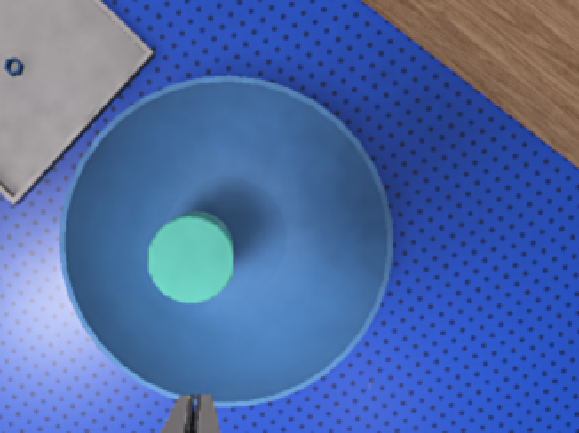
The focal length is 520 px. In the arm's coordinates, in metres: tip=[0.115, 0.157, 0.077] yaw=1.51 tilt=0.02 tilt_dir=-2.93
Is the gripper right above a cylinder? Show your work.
Cylinder: pixel (192, 258)
Where the gripper would land: (210, 299)
Error right in the image ~ -0.007 m
Error up in the image ~ 0.036 m
Image right, in the arm's axes = (cos(yaw), sin(yaw)) = (cos(1.51), sin(1.51)) = (0.061, 0.998)
Image up, in the arm's axes = (-sin(yaw), cos(yaw)) = (-0.998, 0.061)
Move = error right * image right + error up * image up = -0.007 * (0.061, 0.998) + 0.036 * (-0.998, 0.061) = (-0.036, -0.005) m
New position = tip + move = (0.115, 0.157) + (-0.036, -0.005) = (0.079, 0.152) m
Distance to move = sqrt((-0.036)**2 + (-0.005)**2) = 0.036 m
Lined up (within 0.02 m)? 0.036 >= 0.02, so no
